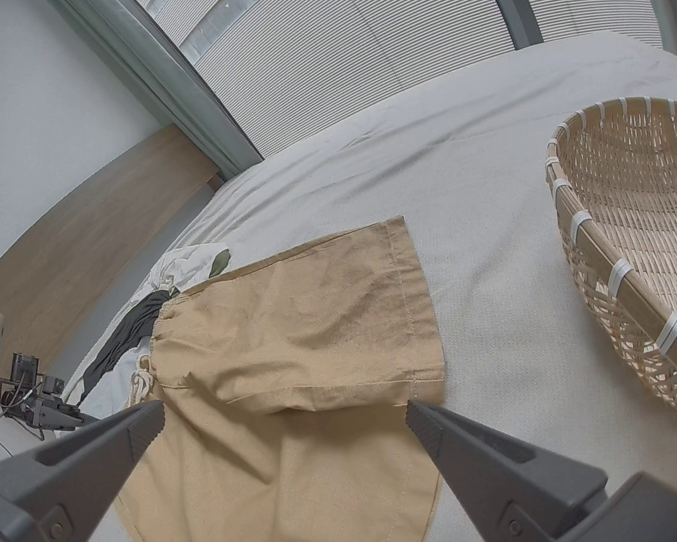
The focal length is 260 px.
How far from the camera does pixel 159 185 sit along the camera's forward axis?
1.009 metres

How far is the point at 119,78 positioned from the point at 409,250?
1726mm

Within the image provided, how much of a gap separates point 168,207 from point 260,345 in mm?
1115

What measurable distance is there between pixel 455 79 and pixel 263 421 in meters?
0.966

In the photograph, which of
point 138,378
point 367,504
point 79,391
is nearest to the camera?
point 367,504

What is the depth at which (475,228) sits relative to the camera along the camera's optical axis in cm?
25.4

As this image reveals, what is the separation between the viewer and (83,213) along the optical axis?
69.8cm

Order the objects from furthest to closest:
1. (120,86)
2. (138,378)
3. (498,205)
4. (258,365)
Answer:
(120,86) > (138,378) > (498,205) > (258,365)

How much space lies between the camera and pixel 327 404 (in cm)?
16.6

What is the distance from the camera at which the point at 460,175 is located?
1.073 ft

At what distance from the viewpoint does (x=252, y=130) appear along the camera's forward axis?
4.053 feet

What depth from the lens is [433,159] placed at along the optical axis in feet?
1.276

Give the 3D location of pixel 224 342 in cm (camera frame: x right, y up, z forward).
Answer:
(-14.5, -9.3, 30.4)

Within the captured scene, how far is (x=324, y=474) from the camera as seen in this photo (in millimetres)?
156

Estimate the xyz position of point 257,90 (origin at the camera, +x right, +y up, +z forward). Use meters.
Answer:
(-0.365, 0.902, 1.079)

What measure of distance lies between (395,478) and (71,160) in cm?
144.5

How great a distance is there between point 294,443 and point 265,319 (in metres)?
0.168

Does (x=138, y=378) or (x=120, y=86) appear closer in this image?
(x=138, y=378)

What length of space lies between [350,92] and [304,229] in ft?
3.119

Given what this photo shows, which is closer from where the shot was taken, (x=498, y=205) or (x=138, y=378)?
(x=498, y=205)

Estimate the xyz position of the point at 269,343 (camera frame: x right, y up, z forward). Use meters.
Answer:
(-0.071, -0.077, 0.259)

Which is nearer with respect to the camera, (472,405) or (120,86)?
(472,405)

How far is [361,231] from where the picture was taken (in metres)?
0.341
